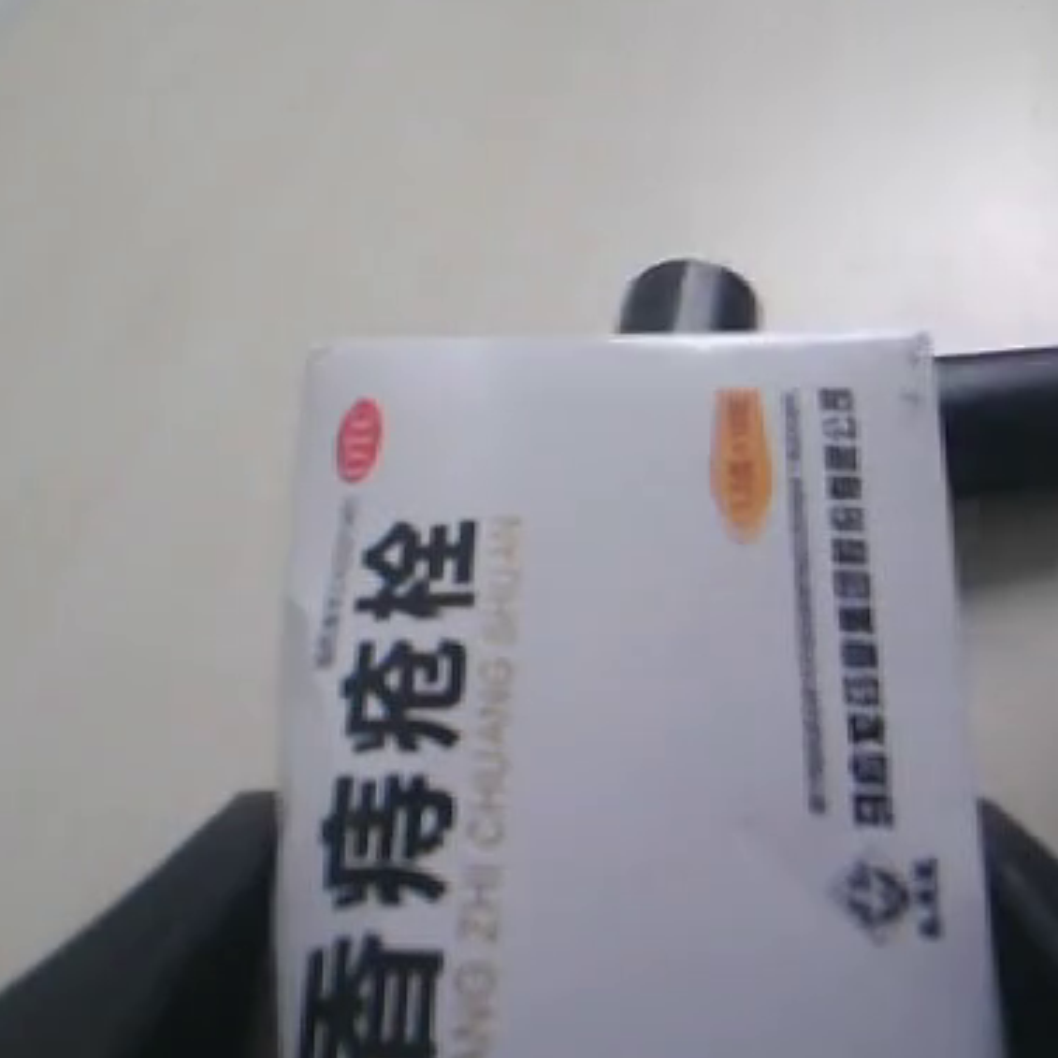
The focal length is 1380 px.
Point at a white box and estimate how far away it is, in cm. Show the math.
Location: (621, 618)
Opposite edges: (278, 808), (971, 796)
Size in the image = √((971 - 278)² + (808 - 796)²) = 693 px
Actual size ≈ 4.8 cm
Depth = focal length · actual size / size in the image = 1380 · 4.8 / 693 = 9.6 cm
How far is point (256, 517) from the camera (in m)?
0.382
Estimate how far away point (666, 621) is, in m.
0.100
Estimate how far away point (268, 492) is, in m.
0.388
